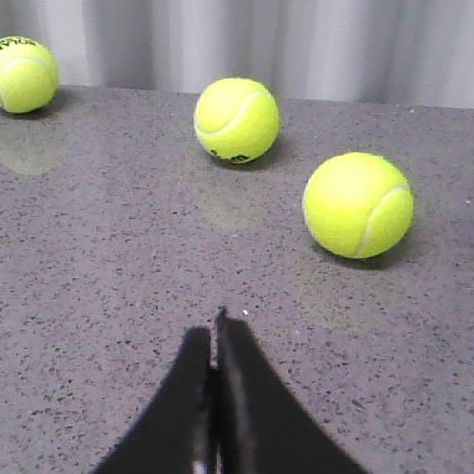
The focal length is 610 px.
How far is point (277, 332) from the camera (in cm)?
34.0
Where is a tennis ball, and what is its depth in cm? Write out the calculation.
Pixel: (358, 197)
Edge pixels: (319, 167), (395, 243)
Apparent span = √((395 - 319)² + (243 - 167)²) = 107 px
Real span ≈ 6.5 cm
Distance from the camera = focal length × real span / apparent span = 610 × 6.5 / 107 = 37.1 cm
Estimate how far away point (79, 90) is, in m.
0.612
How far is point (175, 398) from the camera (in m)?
0.086
